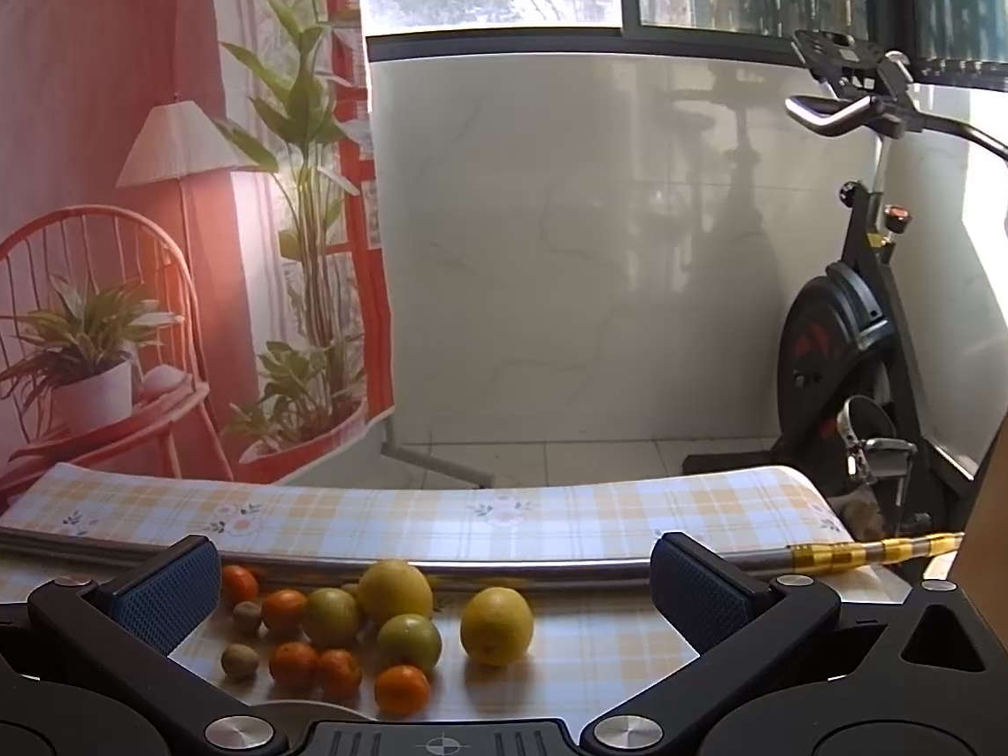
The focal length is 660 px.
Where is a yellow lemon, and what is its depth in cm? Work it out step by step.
Location: (393, 590)
Endpoints: (356, 599), (429, 584)
Apparent size = √((429 − 356)² + (599 − 584)²) = 75 px
True size ≈ 5.8 cm
Depth = focal length × true size / apparent size = 660 × 5.8 / 75 = 51.0 cm
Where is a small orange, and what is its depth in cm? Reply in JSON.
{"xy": [240, 583], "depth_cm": 51.8}
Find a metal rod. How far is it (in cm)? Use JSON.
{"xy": [537, 571], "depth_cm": 51.9}
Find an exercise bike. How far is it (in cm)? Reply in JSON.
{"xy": [856, 333], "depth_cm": 103.7}
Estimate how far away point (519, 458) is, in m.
1.644
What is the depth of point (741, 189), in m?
1.402
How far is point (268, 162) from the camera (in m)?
1.085
